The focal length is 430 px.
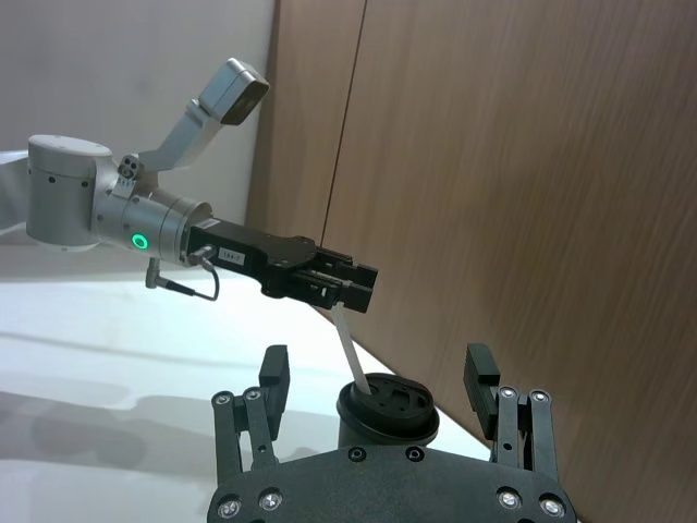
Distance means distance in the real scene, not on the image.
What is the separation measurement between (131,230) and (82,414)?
8.96 inches

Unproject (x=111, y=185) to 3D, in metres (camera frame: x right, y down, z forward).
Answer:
(-0.204, -0.065, 0.364)

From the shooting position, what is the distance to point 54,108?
0.807 m

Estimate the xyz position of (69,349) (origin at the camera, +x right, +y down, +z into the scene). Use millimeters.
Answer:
(-366, 113, 552)

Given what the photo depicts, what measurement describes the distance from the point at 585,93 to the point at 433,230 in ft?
0.768

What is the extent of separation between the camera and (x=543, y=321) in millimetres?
450

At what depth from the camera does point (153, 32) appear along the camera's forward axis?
0.841 metres

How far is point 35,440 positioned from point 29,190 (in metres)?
0.241

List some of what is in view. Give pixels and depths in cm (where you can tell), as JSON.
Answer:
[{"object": "cup", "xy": [387, 405], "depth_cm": 35.7}, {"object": "straw", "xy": [349, 349]}]

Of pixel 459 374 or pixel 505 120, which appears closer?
pixel 505 120

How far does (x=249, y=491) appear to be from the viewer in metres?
0.107

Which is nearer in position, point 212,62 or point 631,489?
point 631,489

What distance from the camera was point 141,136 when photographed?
90.0 cm

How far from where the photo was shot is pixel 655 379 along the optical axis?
1.207ft

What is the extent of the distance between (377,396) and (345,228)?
1.344 feet

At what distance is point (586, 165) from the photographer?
412 mm

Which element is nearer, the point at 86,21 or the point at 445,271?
the point at 445,271

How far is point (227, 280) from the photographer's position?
2.861 feet
